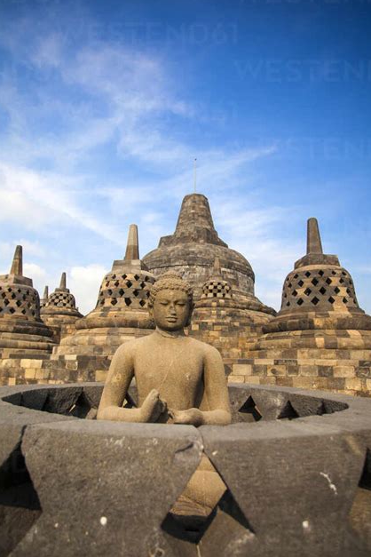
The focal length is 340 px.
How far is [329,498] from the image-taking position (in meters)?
1.24

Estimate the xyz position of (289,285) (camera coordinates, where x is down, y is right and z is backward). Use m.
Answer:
(0.20, 2.73, -8.82)

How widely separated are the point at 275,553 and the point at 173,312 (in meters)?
1.47

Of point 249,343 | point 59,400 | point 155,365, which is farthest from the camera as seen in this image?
point 249,343

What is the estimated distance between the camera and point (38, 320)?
34.3ft

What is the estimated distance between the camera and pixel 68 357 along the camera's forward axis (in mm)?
6354

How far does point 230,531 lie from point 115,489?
48 cm

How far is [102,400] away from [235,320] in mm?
12689

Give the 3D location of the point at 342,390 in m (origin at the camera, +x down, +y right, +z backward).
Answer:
(1.95, 2.72, -5.80)

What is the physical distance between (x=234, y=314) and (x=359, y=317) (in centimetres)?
758

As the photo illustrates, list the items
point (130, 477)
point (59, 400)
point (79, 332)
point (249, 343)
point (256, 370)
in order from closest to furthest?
point (130, 477) → point (59, 400) → point (256, 370) → point (79, 332) → point (249, 343)

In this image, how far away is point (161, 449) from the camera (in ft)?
3.99

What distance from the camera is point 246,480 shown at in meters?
1.20

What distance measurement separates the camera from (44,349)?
966cm

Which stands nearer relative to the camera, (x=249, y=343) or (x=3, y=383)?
(x=3, y=383)

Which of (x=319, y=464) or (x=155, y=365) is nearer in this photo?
(x=319, y=464)

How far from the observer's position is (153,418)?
1.81 metres

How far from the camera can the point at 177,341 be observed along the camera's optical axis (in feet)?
7.71

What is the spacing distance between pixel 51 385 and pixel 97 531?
7.10ft

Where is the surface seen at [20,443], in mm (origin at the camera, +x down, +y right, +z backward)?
(682, -678, -1343)

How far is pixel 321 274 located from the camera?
335 inches

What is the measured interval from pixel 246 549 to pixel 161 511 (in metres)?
0.33
